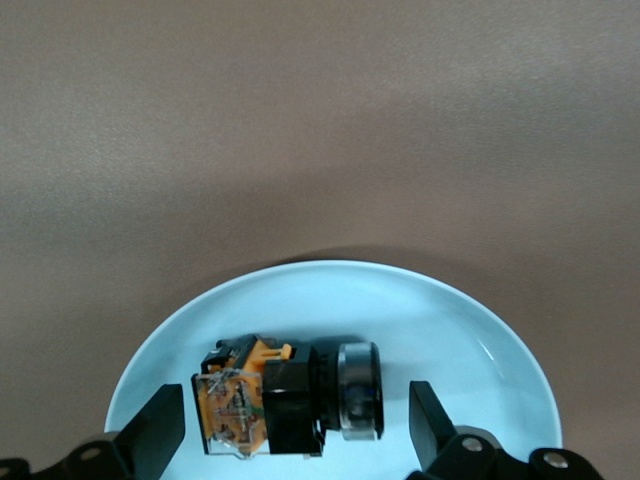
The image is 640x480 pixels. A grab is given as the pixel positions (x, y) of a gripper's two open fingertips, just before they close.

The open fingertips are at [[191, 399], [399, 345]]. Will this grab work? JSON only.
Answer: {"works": true}

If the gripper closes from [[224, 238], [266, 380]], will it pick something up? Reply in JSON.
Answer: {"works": false, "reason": "finger_hits_object"}

